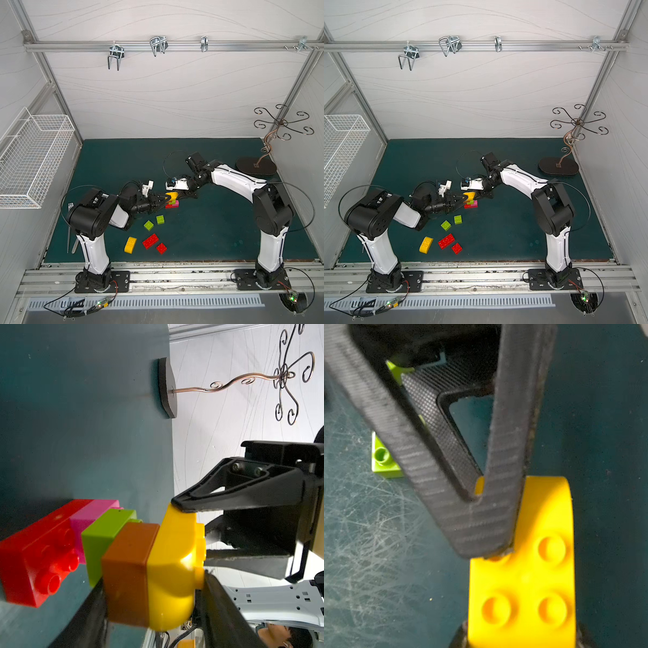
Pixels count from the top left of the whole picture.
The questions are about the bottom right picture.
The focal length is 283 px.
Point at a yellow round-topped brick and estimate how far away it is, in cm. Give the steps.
Pixel: (524, 596)
Endpoints: (469, 577), (574, 577)
Size in pixels = 574 - 469 = 105 px
Actual size ≈ 3.3 cm
Depth = focal length × actual size / size in pixels = 283 × 3.3 / 105 = 8.9 cm
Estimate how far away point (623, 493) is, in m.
0.199
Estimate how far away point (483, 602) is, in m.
0.085
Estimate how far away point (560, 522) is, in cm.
9.2
